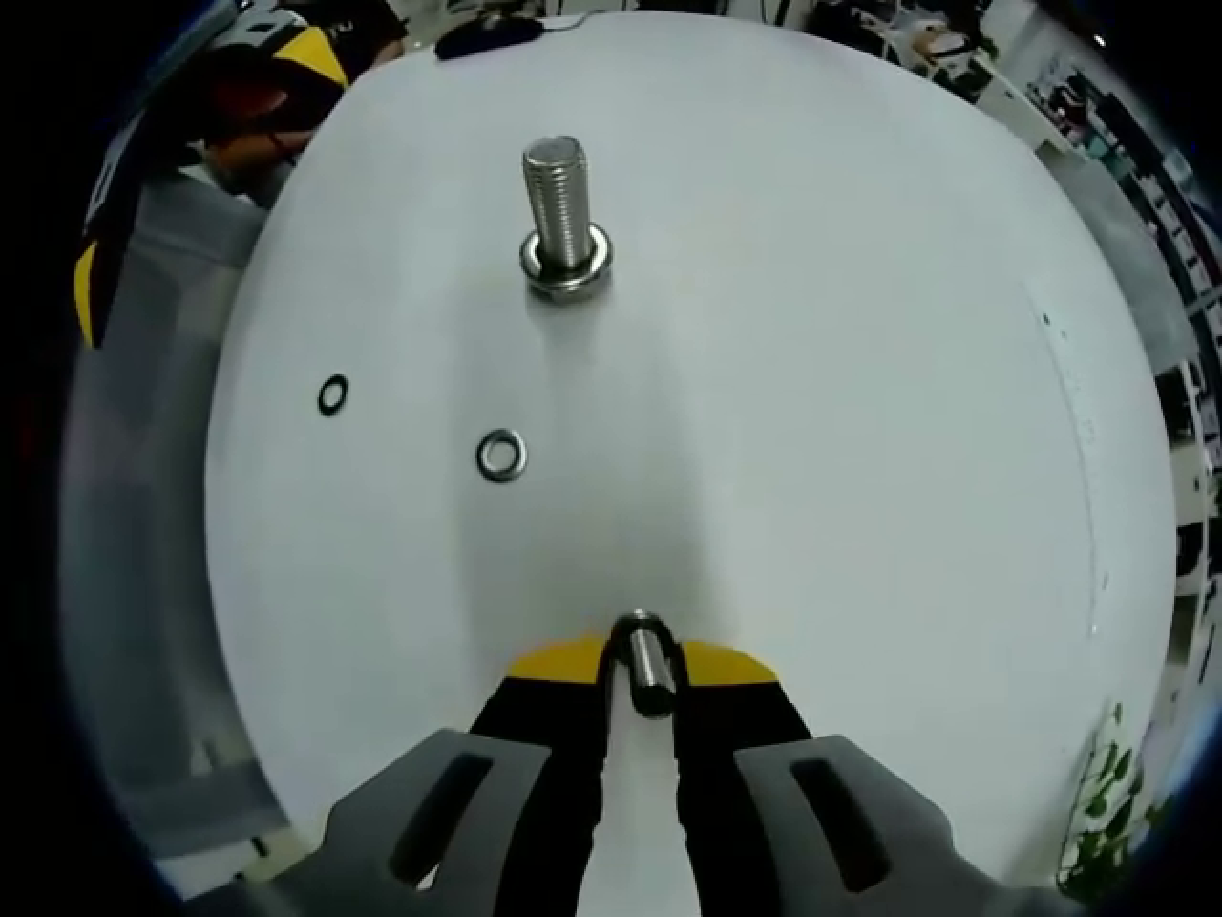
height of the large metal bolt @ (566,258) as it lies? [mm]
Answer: It stands 65 mm high.
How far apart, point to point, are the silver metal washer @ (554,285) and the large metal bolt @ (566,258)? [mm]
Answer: About 11 mm.
